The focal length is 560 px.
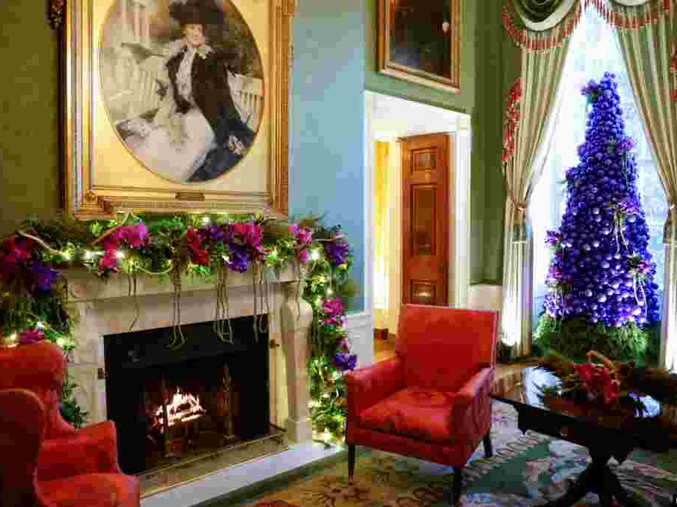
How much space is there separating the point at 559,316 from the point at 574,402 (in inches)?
109

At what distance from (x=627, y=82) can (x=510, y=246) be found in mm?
1844

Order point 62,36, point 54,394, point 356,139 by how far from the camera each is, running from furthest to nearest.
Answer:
point 356,139, point 62,36, point 54,394

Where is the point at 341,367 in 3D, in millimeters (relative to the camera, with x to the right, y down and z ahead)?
(18, 743, 3613)

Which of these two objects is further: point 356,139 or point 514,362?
point 514,362

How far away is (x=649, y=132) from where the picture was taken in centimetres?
478

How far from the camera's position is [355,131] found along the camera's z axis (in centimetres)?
407

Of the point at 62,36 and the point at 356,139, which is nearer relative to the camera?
the point at 62,36

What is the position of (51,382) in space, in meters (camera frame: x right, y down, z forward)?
(-1.18, 0.53, 2.25)

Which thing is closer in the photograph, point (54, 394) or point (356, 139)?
point (54, 394)

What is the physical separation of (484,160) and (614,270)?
1805 millimetres

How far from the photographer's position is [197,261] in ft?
9.42

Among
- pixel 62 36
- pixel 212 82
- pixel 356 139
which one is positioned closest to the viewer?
pixel 62 36

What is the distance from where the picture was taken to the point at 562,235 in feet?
17.3

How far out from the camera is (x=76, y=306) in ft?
8.70

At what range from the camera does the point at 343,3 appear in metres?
3.99

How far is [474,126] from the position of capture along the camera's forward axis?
19.3 ft

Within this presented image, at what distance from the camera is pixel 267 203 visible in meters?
3.55

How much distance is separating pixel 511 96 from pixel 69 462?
516 cm

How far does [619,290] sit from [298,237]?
313 cm

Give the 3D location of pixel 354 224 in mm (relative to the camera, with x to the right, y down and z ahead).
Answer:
(119, -213, 4090)

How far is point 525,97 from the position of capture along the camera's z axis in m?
5.64

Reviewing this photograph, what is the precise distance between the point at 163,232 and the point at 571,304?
12.7ft
